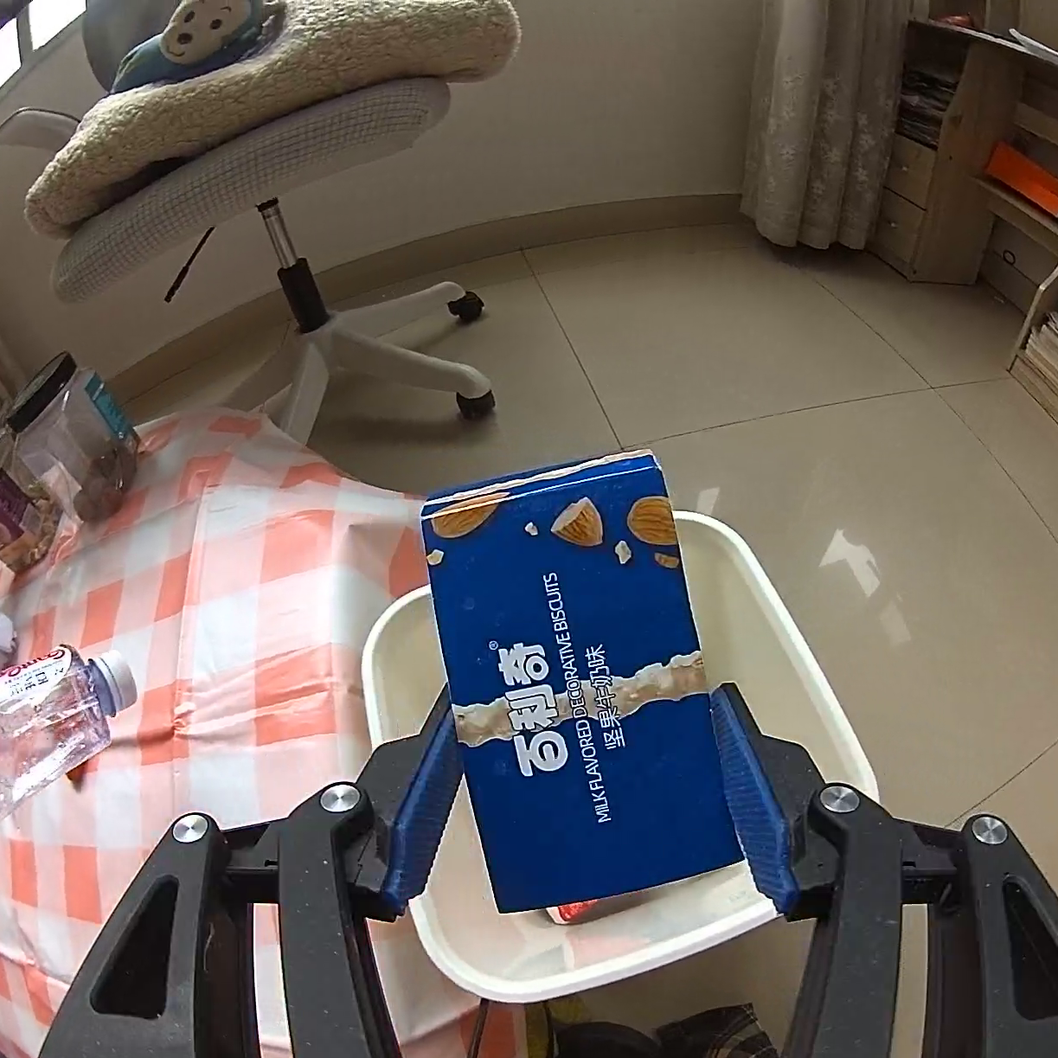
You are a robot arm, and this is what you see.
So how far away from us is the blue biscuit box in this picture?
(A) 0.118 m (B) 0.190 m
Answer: A
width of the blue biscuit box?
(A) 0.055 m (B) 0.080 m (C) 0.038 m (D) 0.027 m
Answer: A
